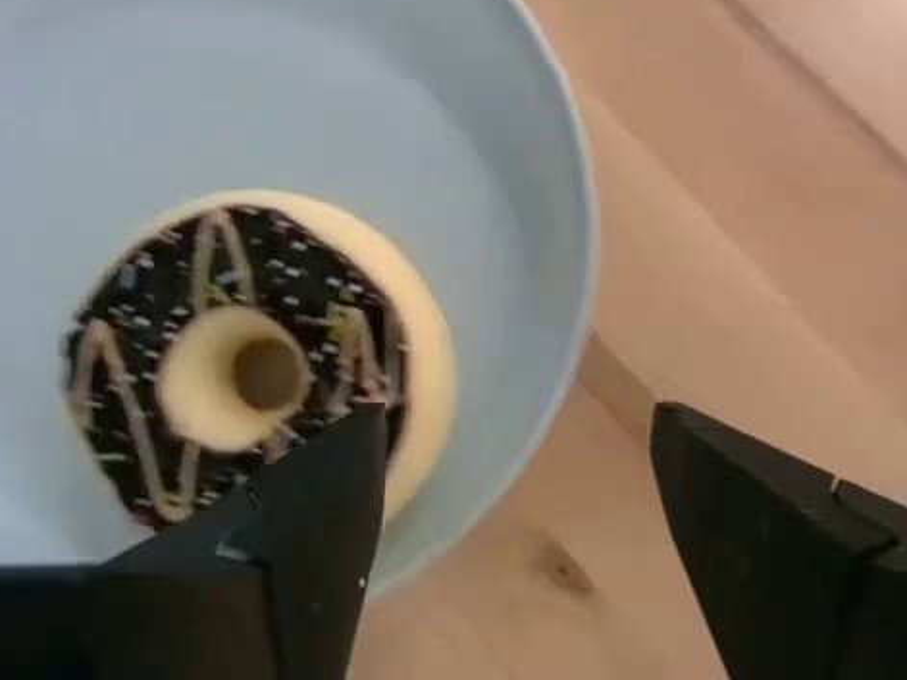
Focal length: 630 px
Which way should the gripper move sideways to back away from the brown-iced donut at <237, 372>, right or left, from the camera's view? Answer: Right.
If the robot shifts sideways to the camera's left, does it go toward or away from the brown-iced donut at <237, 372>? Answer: Toward.
